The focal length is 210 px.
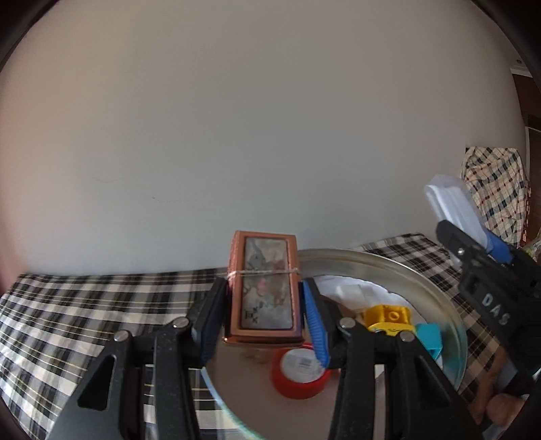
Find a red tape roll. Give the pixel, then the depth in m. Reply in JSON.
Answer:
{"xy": [301, 371], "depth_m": 0.145}

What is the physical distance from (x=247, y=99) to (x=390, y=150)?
30.0cm

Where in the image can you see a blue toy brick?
(429, 338)

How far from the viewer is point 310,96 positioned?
11.05 inches

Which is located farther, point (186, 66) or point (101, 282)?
point (101, 282)

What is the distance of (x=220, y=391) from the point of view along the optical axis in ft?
0.478

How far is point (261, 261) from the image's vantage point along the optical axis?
117mm

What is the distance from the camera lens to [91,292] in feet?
0.860

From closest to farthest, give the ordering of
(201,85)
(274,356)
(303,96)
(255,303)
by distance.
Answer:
(255,303) → (274,356) → (201,85) → (303,96)

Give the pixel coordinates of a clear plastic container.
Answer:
[453,206]

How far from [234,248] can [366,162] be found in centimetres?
34.1

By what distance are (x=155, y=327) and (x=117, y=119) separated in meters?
0.318

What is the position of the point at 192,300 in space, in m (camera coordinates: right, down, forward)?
(-0.105, 0.100, 0.276)

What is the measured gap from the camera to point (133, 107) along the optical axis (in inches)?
9.18

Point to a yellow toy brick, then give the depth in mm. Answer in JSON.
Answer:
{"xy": [389, 316], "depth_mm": 175}

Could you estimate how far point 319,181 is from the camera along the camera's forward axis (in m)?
0.343

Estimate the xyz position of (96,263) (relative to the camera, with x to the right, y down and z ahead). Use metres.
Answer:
(-0.333, 0.063, 0.307)

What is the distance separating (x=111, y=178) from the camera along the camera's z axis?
0.876ft

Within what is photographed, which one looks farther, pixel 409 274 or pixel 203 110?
pixel 203 110

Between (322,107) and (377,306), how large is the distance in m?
0.308

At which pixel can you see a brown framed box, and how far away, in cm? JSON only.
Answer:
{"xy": [264, 290], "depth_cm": 10.5}

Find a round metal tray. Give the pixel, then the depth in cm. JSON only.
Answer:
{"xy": [429, 288], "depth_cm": 18.6}

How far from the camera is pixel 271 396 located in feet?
0.468
